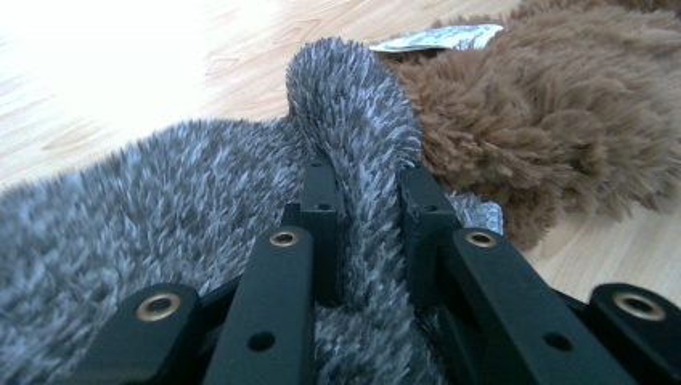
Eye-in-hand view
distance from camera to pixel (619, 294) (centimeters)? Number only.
6.2
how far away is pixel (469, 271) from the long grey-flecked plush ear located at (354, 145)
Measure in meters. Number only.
0.055
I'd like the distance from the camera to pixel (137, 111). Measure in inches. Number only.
10.3
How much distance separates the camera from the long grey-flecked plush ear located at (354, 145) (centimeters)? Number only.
10.8
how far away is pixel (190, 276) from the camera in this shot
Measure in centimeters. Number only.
10.7
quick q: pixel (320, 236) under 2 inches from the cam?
no
